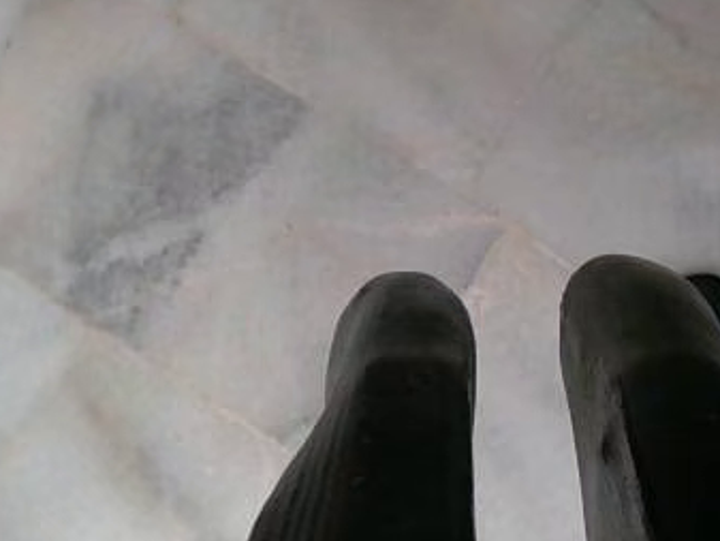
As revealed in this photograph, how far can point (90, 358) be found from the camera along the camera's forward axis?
30.45 inches

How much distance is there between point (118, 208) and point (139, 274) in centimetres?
5.7

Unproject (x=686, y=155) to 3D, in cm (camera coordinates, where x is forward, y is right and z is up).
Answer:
(61.7, 23.5, 8.3)

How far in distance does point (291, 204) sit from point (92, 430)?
0.867 feet

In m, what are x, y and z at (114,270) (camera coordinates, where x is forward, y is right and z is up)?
(0.760, -0.202, 0.000)

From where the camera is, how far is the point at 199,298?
0.739 metres

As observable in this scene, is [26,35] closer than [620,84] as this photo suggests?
No

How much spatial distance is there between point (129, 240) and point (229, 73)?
161 millimetres

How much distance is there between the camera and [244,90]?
0.713 meters

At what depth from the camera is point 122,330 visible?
30.00 inches

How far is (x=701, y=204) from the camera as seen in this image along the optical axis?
24.26 inches

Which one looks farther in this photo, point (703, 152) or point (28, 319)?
point (28, 319)

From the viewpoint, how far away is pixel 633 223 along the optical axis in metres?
0.631

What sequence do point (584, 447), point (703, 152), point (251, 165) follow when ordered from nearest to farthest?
1. point (584, 447)
2. point (703, 152)
3. point (251, 165)

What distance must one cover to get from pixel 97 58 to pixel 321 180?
217mm

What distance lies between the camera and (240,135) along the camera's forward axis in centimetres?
71.7

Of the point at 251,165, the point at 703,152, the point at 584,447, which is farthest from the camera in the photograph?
the point at 251,165

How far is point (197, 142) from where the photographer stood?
729 millimetres

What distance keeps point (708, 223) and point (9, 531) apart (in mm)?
644

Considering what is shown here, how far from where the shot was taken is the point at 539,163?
25.52 inches

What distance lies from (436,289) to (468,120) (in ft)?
1.836

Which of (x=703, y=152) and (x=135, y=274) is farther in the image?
(x=135, y=274)

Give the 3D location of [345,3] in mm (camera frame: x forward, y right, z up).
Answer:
(684, -11, 205)
